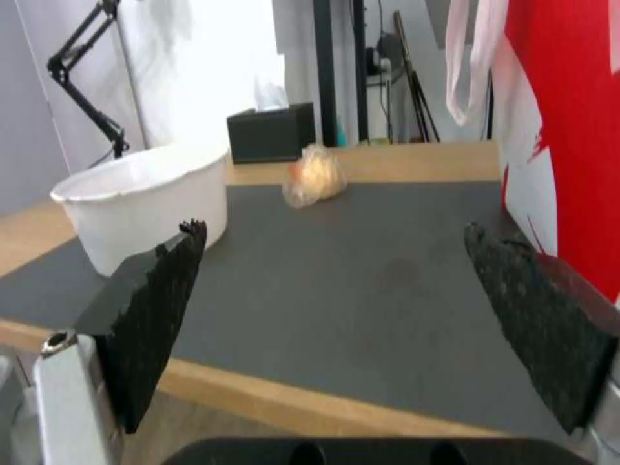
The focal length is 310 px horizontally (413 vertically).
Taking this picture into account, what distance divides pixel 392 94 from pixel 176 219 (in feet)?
6.780

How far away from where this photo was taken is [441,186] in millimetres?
522

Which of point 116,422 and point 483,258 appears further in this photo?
point 483,258

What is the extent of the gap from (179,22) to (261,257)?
0.781 m

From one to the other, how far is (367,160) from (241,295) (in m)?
0.450

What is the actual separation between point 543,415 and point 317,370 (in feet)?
0.497

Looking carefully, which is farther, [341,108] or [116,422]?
[341,108]

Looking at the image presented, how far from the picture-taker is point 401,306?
11.75 inches

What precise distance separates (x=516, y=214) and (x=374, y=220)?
18.2cm

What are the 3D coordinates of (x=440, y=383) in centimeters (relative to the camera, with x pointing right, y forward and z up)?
(9.1, 22.5, -8.2)

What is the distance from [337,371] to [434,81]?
2.927 meters

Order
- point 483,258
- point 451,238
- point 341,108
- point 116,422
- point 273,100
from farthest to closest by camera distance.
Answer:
point 341,108
point 273,100
point 451,238
point 483,258
point 116,422

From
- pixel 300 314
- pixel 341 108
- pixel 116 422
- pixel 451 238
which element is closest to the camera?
pixel 116 422

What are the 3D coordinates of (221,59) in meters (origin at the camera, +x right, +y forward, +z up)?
(-0.267, 0.910, 0.376)

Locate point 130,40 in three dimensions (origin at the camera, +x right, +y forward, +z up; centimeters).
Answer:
(-58.5, 100.0, 46.0)

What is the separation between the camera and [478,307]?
0.282 metres

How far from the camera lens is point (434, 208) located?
457mm

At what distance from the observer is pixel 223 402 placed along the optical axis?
263 mm

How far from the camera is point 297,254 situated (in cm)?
40.6

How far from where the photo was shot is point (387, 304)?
11.94 inches

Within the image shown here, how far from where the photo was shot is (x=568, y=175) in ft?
0.718

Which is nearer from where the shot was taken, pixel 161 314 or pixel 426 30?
pixel 161 314

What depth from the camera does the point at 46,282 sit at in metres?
0.428
